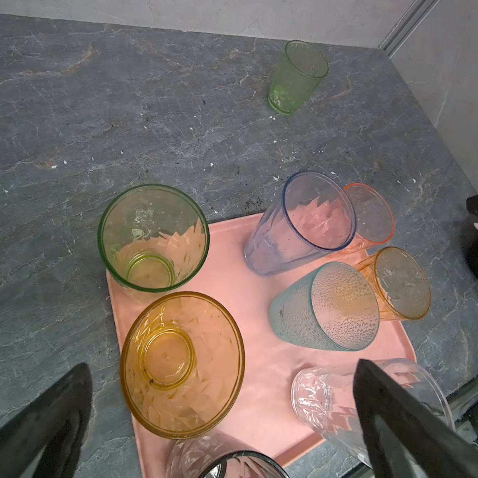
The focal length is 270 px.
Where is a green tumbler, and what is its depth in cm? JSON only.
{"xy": [300, 73], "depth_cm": 43.6}
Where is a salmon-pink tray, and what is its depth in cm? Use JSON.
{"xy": [277, 433], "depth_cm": 30.4}
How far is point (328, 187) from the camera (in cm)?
28.7
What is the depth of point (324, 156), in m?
0.51
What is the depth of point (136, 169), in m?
0.38
